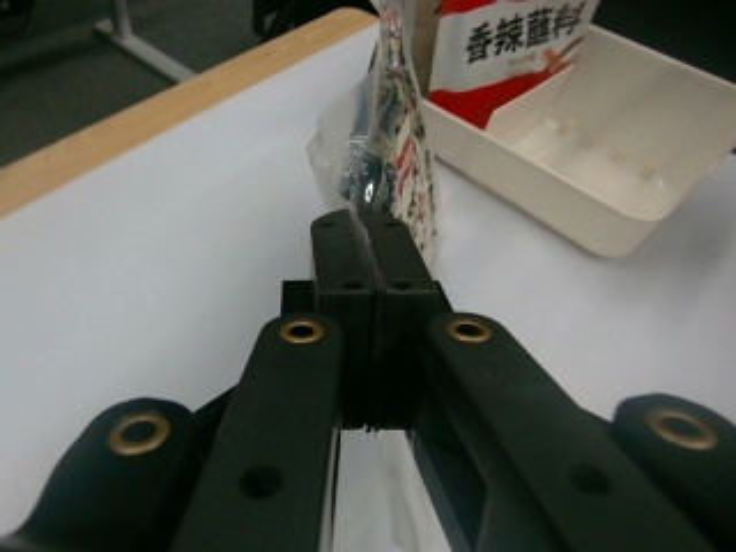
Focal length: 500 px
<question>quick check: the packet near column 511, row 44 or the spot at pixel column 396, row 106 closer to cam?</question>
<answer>The spot at pixel column 396, row 106, by the look of it.</answer>
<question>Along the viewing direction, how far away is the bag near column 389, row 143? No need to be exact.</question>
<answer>Somewhere near 129 millimeters.</answer>
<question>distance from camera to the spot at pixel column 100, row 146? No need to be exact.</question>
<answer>I'd estimate 409 millimeters.</answer>
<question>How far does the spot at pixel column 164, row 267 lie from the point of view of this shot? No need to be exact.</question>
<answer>Approximately 326 millimeters.</answer>
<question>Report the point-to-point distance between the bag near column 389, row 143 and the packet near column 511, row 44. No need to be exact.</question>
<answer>My estimate is 314 millimeters.</answer>
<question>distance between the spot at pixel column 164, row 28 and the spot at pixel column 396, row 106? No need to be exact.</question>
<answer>Around 2041 millimeters, point to point.</answer>
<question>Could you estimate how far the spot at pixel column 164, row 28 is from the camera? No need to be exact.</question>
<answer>It's 1803 millimeters away.</answer>
